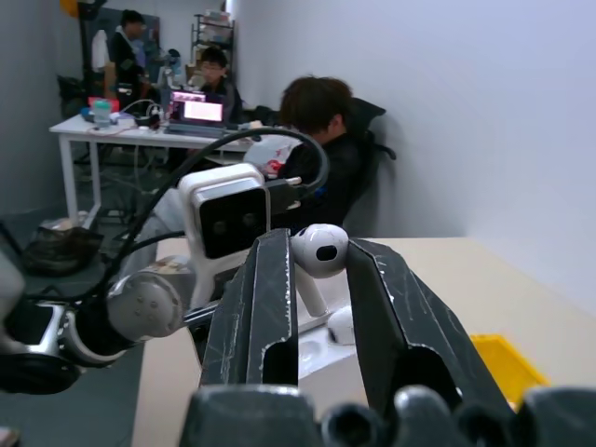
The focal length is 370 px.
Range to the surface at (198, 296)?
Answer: 22.0 cm.
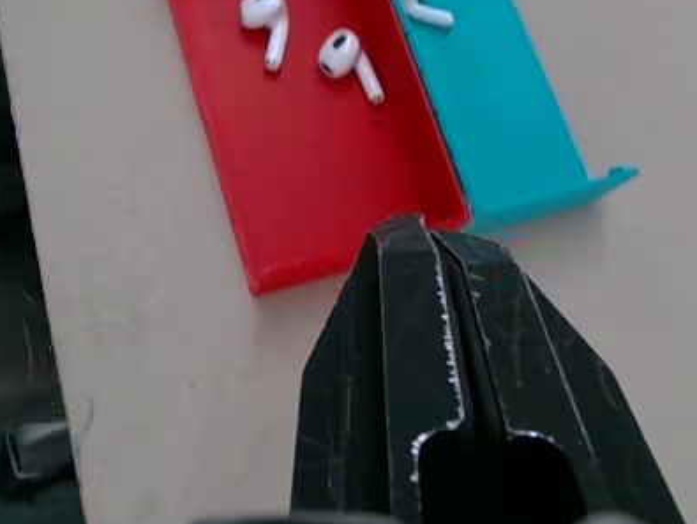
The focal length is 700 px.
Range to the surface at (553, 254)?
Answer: 27.2 cm.
